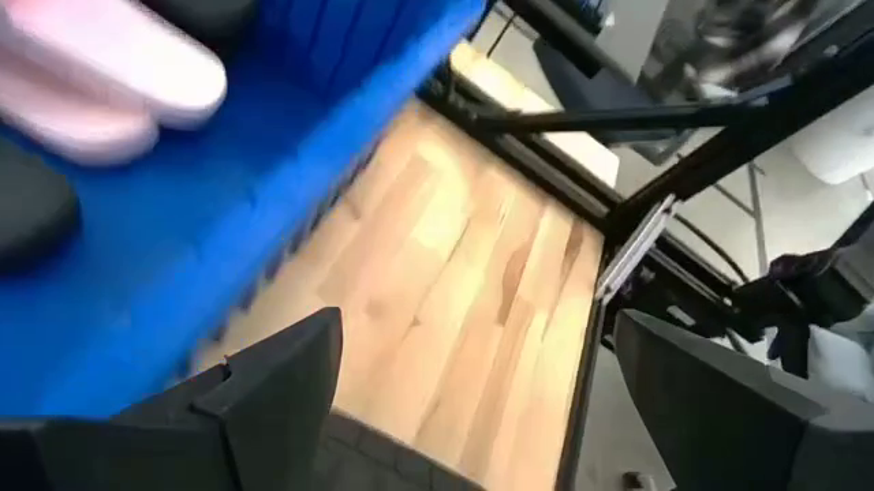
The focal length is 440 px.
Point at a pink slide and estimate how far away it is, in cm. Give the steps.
Location: (99, 134)
Opposite edges: (53, 150), (79, 90)
Span in pixels = sqrt((79 - 53)^2 + (150 - 90)^2) = 65 px
Real span ≈ 4.7 cm
Depth = focal length * real span / span in pixels = 440 * 4.7 / 65 = 31.8 cm
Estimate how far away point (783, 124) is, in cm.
42.2
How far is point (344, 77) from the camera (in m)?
0.424
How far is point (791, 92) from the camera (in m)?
0.402
